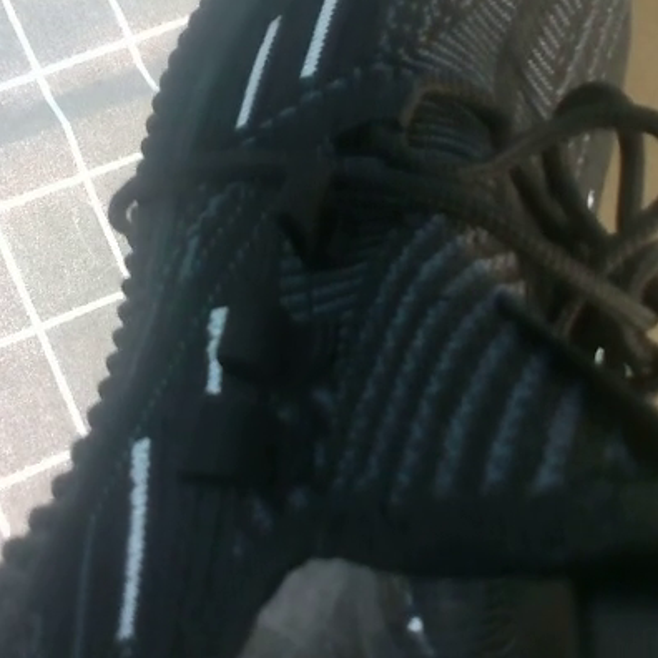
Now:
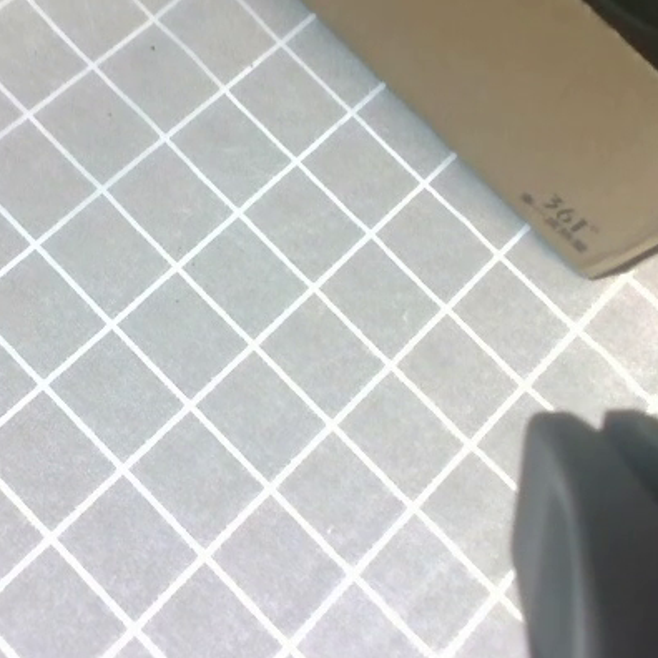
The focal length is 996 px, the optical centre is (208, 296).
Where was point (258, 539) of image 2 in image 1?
out of view
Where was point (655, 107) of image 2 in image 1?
out of view
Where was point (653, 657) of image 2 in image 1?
on the gripper
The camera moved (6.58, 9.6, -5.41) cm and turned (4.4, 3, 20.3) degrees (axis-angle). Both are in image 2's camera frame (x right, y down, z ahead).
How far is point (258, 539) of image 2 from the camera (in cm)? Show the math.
Same point in image 1: out of view, so can't triangulate
Depth ≈ 40.9 cm
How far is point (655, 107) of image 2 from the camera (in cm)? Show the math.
Same point in image 1: out of view, so can't triangulate
Depth ≈ 36.2 cm
